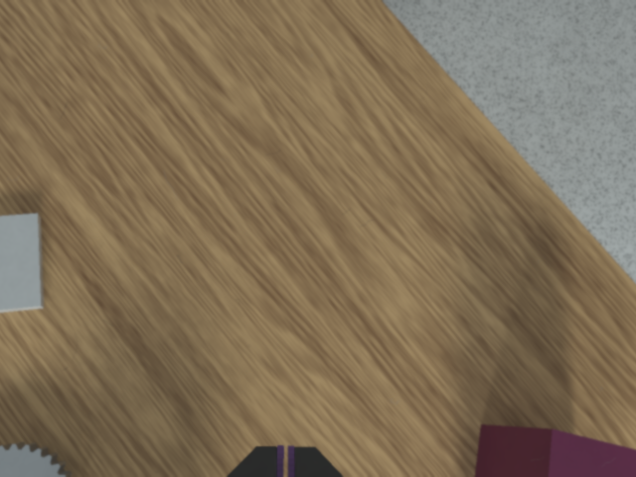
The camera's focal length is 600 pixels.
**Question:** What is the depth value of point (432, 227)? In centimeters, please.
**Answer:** around 35.7 centimeters

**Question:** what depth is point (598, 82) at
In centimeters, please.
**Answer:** around 126.7 centimeters

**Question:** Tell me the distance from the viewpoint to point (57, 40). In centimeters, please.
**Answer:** around 33.4 centimeters

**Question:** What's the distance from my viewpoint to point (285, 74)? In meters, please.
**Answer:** around 0.361 meters

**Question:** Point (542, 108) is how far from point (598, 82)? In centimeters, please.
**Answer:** around 15.2 centimeters

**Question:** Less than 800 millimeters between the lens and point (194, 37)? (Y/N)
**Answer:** Y

